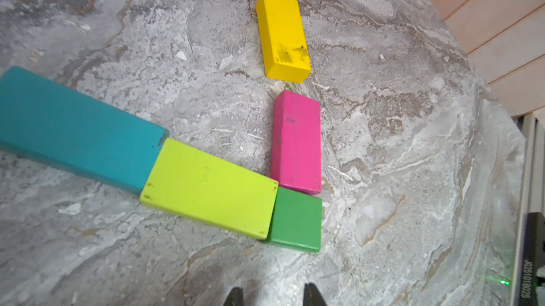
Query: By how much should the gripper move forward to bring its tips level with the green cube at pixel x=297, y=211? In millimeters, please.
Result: 34 millimeters ahead.
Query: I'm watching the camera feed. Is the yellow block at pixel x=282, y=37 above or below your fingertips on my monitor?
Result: The yellow block at pixel x=282, y=37 appears above the fingertips in the shot.
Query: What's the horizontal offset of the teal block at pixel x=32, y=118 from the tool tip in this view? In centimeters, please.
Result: 9.1 centimeters left, approximately.
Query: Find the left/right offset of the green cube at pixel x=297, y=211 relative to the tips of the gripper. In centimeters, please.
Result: Just about 1.3 centimeters right.
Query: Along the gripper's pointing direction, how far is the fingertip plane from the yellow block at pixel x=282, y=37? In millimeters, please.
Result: Around 108 millimeters forward.
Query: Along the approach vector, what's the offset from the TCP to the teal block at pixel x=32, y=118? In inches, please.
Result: 0.7 inches from the fingertips.
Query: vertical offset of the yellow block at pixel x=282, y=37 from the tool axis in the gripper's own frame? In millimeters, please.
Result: It's 97 millimeters up.
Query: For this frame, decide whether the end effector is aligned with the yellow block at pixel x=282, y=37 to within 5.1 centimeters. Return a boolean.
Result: false
